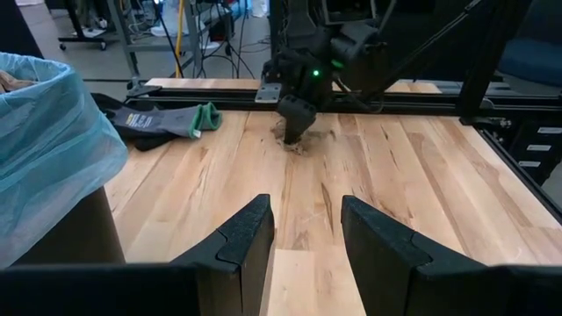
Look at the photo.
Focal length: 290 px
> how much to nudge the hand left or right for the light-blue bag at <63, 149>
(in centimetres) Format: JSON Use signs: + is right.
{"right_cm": -13.8}
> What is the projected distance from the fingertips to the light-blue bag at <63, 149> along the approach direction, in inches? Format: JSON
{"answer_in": 2.3}
